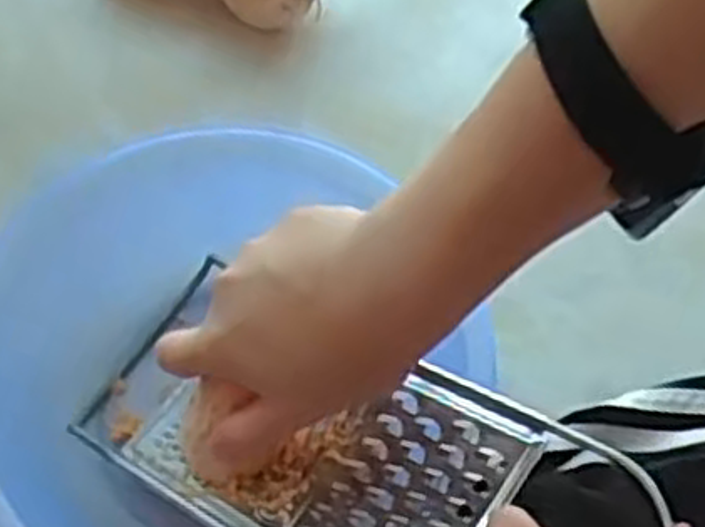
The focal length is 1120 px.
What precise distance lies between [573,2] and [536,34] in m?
0.016

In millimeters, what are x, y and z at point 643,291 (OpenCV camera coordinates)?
(148, 15, 566)

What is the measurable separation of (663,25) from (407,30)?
324 mm

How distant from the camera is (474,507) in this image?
434 mm

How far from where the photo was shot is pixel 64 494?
496mm

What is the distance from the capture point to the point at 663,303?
56.6cm

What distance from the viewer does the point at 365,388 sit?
0.415 metres

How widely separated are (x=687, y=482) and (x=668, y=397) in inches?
2.75

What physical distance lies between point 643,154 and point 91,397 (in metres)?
0.306

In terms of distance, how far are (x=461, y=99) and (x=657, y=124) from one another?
0.301 meters

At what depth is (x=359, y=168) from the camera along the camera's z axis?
1.710 ft

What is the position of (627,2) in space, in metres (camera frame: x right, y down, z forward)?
(0.078, -0.073, 0.324)

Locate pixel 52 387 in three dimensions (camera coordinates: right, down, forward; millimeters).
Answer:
(-141, 59, 531)

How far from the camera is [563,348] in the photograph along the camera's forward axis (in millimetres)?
556

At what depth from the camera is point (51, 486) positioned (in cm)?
49.4

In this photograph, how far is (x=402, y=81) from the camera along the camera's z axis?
2.072ft

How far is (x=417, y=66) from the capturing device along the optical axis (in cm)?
63.2
